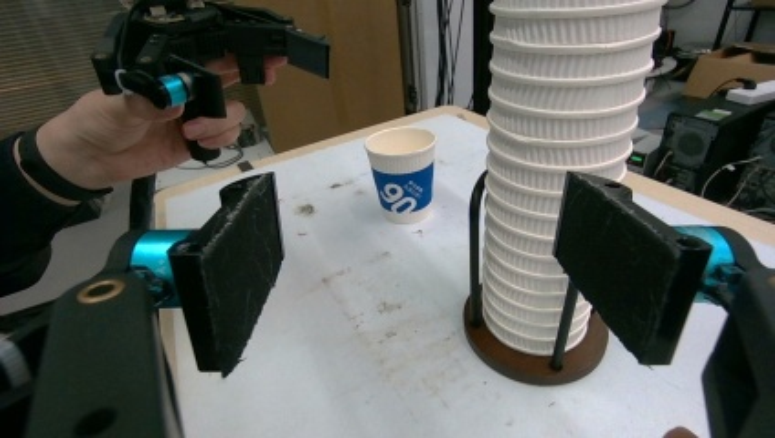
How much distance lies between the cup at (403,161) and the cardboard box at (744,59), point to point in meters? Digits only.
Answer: 2.74
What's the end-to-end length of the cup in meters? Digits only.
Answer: 0.11
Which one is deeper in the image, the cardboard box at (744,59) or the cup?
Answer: cardboard box
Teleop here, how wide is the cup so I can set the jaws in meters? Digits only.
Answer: 0.06
